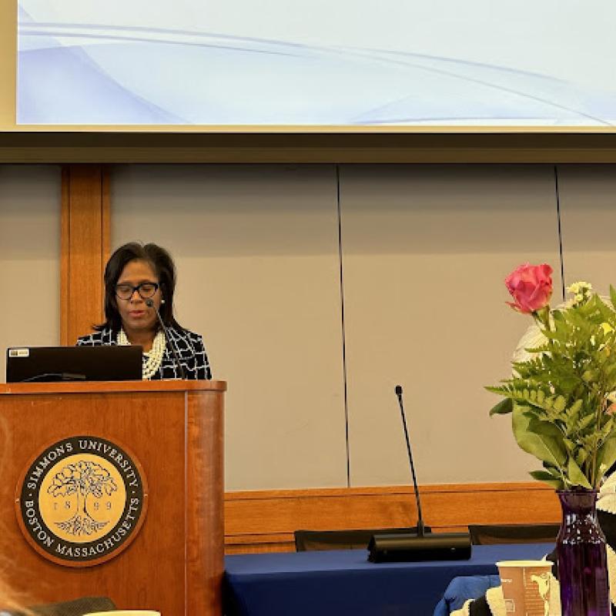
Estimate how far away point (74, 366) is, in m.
4.90
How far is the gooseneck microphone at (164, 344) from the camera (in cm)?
571.8
